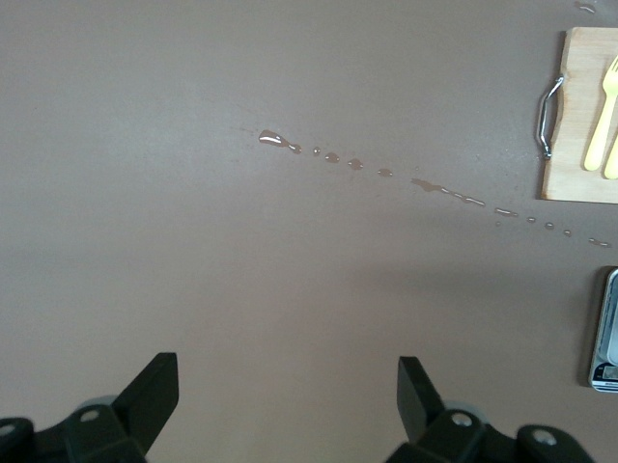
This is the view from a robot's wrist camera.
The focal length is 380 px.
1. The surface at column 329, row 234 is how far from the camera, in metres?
0.588 m
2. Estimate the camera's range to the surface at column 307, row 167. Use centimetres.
57.3 cm
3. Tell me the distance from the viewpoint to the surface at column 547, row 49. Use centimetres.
53.3 cm
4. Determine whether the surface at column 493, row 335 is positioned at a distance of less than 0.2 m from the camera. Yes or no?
no
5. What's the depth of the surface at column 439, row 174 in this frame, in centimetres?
56.7 cm
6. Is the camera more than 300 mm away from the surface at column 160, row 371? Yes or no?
no
